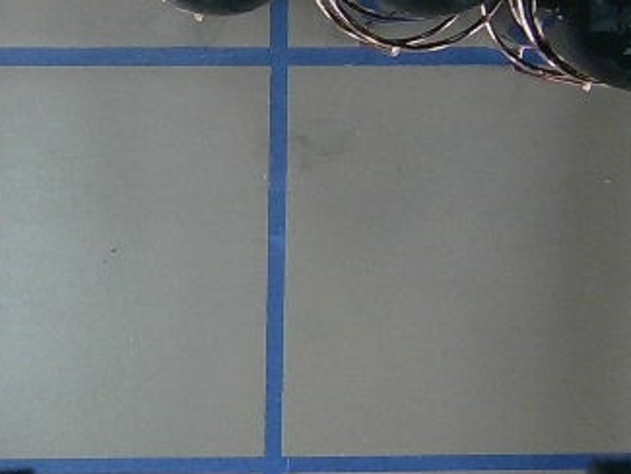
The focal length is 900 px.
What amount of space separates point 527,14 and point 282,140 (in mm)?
160

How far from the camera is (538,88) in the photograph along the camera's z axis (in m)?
0.50

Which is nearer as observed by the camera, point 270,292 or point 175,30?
point 175,30

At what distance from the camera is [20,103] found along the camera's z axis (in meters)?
0.48

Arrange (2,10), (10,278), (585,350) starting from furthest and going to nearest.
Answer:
(585,350)
(10,278)
(2,10)

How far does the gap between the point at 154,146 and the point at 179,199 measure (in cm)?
3.3

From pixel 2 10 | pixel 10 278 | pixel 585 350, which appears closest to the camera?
pixel 2 10

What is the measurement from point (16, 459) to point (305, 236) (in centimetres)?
21.3

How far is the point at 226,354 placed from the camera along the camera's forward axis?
1.711 feet

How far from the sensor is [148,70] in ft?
1.57

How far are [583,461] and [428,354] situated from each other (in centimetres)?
11.5

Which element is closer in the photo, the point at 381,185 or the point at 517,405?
the point at 381,185

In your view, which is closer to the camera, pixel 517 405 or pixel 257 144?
pixel 257 144

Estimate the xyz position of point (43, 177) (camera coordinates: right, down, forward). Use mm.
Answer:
(-151, -32, 487)

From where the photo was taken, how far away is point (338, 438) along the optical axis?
1.770ft

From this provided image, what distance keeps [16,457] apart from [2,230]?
0.14 metres

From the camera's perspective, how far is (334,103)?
1.616ft

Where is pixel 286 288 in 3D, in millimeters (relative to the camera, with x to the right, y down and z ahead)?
(-17, 29, 515)

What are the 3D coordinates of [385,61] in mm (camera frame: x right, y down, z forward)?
(38, -96, 489)

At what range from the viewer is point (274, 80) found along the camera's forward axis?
0.49 meters

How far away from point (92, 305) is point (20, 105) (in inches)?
4.71

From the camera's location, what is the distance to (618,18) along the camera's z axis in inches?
12.52

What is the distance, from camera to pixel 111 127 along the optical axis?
48.4 centimetres
